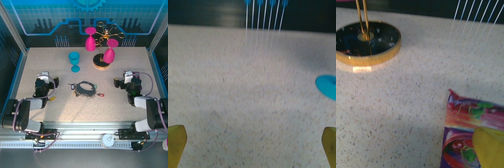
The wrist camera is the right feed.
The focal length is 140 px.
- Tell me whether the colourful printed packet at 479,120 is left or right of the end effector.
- Right!
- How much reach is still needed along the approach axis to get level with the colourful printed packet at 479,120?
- Roughly 0.062 metres ahead of the tips.
